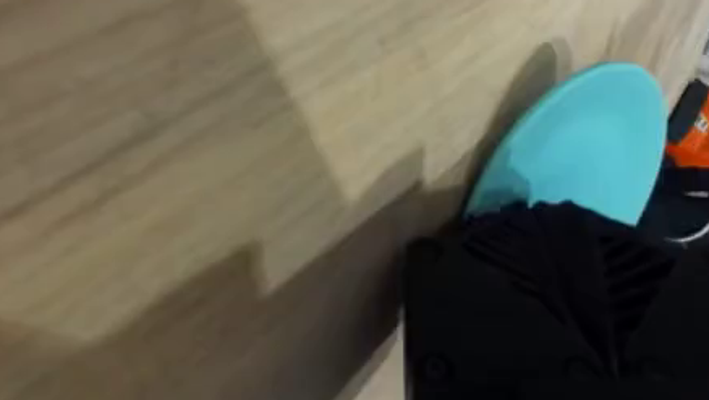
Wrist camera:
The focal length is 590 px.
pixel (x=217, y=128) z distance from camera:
85 millimetres
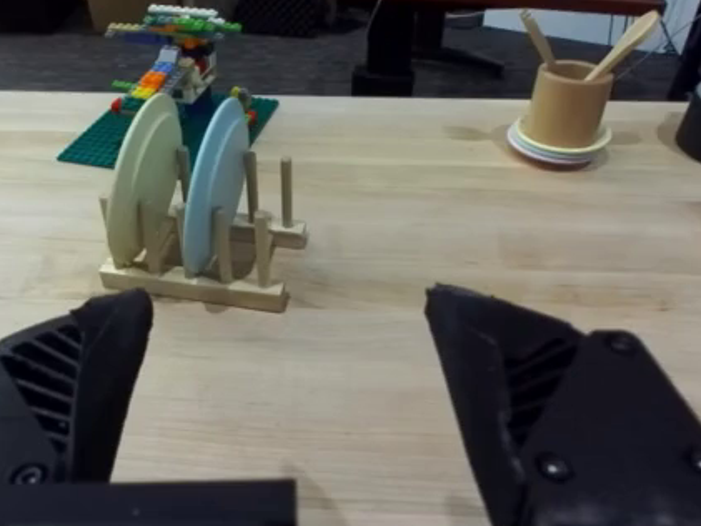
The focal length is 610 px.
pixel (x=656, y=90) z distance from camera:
2585 millimetres
